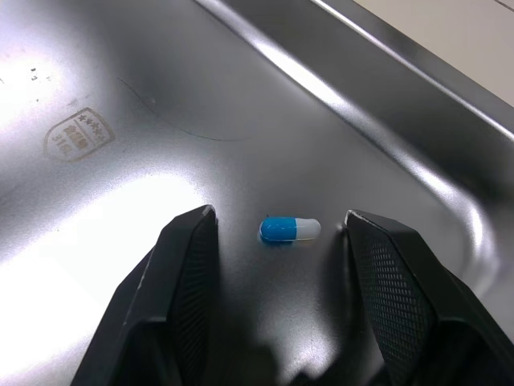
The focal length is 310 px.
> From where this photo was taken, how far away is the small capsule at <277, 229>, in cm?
9.9
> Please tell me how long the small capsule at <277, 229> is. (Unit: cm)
2.1
